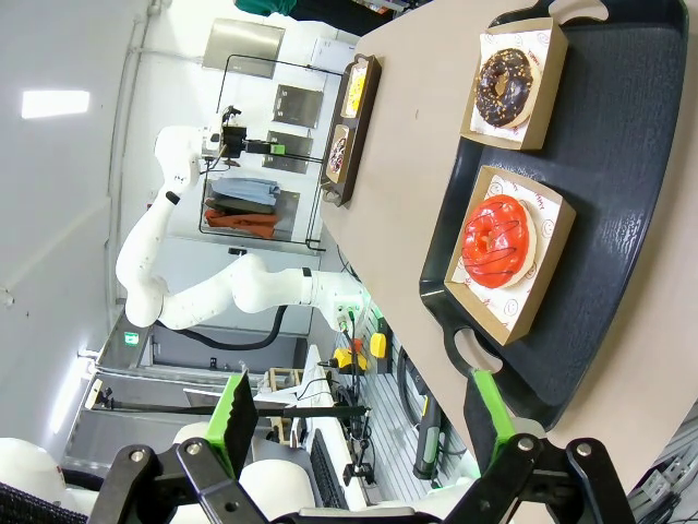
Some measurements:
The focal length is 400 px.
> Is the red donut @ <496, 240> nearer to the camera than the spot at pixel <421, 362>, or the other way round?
The red donut @ <496, 240> is closer.
